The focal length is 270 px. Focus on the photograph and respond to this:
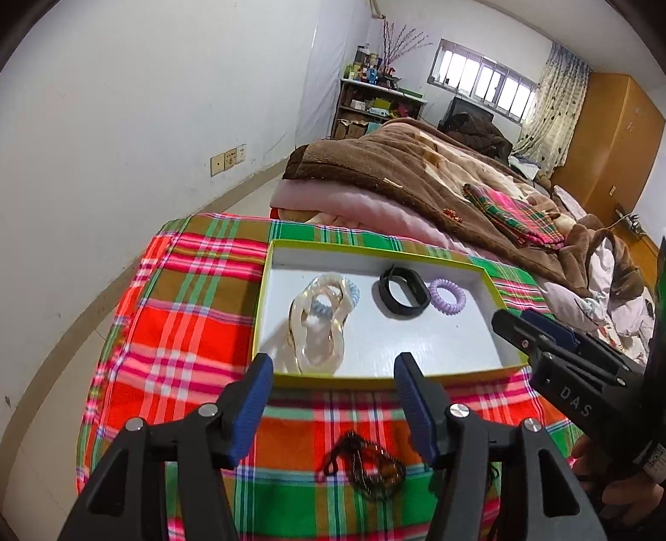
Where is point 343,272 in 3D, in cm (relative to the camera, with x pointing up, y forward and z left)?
(-0.2, 30.3, -1.2)

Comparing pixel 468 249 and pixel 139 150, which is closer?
pixel 468 249

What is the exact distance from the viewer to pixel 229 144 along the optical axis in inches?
41.51

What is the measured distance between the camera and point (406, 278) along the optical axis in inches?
12.08

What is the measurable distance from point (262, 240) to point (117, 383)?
0.752 ft

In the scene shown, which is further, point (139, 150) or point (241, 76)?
point (241, 76)

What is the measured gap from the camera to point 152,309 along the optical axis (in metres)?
0.211

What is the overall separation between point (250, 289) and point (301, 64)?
1590 mm

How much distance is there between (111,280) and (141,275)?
0.703 m

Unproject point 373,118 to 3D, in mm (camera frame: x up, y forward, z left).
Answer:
(1328, 2016, -347)

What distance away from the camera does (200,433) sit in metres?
0.060

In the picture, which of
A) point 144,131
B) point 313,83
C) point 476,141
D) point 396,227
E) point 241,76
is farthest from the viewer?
point 476,141

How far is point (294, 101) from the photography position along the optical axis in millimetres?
1385

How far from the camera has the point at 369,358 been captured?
22.7 centimetres

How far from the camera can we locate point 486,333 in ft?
0.908

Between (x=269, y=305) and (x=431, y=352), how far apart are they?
168 millimetres

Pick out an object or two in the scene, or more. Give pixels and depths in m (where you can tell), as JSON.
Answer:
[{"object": "black band", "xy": [403, 293]}, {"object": "white tray", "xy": [422, 343], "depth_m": 0.250}, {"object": "purple coil tie", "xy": [447, 296]}, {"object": "light blue coil tie", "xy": [325, 309]}, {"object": "brown blanket", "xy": [422, 166], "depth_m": 0.679}, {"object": "dark bead string", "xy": [366, 467]}]

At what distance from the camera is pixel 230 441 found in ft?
0.206
